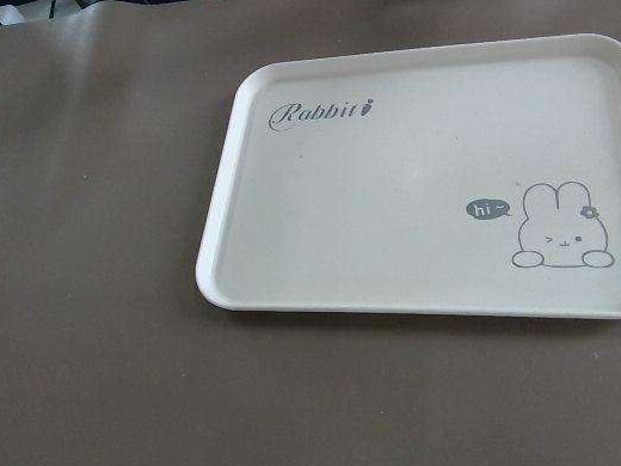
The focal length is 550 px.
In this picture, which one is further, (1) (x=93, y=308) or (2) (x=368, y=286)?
(1) (x=93, y=308)

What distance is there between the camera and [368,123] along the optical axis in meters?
0.433

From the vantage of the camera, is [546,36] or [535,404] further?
[546,36]

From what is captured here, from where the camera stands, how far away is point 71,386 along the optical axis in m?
0.397

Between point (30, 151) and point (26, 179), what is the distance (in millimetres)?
33

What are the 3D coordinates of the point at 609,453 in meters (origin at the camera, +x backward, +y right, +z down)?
(-0.287, 0.160, 0.118)

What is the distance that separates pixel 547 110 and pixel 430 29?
0.128 meters

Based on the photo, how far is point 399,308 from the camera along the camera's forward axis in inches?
13.69

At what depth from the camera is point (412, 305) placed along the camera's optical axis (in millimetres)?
354

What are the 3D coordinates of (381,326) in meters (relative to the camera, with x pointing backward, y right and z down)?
(-0.355, 0.046, 0.061)

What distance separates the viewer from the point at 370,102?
44.2cm

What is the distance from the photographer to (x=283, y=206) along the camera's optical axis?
16.49 inches

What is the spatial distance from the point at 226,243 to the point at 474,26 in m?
0.267

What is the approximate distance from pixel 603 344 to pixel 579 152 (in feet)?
0.442

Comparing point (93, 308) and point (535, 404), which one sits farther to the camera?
point (93, 308)

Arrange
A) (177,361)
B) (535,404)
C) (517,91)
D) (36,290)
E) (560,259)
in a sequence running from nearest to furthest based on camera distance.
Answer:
(535,404) < (560,259) < (177,361) < (517,91) < (36,290)

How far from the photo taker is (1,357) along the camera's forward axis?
425mm

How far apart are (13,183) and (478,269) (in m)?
0.414

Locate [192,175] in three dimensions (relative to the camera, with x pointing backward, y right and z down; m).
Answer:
(-0.458, -0.096, -0.047)

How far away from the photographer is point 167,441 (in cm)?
35.8

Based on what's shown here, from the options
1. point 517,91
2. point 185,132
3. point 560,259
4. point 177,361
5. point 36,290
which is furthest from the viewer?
point 185,132

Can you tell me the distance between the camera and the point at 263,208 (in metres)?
0.423

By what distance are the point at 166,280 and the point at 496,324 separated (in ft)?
0.779
